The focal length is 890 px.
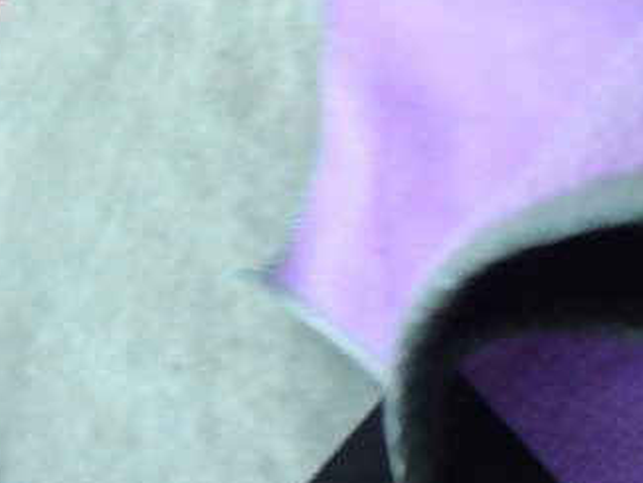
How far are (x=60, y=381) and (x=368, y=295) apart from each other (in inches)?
10.46

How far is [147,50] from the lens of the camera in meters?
0.428

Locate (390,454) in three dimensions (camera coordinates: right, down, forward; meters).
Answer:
(0.008, 0.023, 0.099)

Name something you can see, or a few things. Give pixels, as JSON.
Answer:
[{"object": "purple fabric", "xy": [570, 117]}]

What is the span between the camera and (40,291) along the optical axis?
505mm

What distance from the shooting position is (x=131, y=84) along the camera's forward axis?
440mm

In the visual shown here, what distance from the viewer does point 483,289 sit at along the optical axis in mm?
99

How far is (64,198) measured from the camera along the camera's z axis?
495 millimetres

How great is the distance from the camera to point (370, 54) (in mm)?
236

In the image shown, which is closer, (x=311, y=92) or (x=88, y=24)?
(x=311, y=92)

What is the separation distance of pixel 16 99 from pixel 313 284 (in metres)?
0.437

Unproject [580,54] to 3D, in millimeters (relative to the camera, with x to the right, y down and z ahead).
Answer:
(51, -37, 171)

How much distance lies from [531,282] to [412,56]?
0.123 meters

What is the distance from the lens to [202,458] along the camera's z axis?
0.314 meters

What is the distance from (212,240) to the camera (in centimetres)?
33.6

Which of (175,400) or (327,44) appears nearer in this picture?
(327,44)

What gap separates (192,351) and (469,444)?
0.240 metres

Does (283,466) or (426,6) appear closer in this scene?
(426,6)
